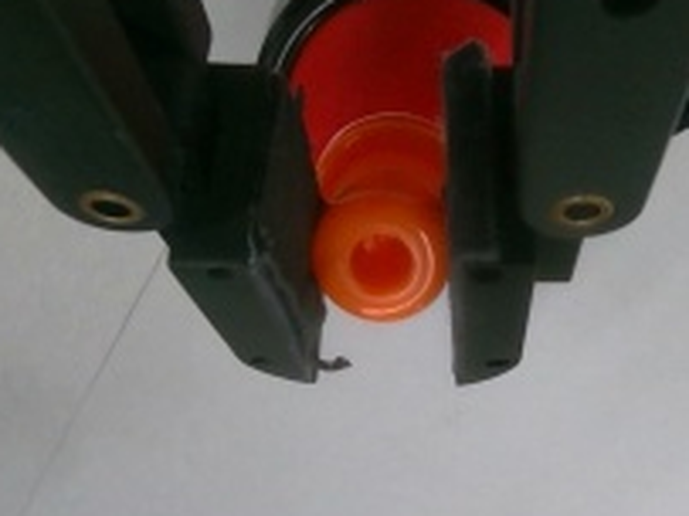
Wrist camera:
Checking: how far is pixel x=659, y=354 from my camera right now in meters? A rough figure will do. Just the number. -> 0.17
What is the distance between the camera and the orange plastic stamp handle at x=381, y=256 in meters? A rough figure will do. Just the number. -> 0.10
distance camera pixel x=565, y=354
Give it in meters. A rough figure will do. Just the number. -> 0.18
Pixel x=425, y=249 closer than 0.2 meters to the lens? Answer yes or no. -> yes
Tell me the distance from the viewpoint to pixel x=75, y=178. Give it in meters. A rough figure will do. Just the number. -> 0.07
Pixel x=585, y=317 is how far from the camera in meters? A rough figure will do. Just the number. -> 0.17
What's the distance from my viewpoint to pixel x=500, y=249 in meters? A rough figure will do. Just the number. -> 0.07
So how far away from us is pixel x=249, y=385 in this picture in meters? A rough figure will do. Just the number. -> 0.21
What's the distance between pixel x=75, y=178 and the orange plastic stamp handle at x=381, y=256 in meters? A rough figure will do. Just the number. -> 0.04
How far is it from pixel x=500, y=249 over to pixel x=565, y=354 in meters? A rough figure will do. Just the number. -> 0.12
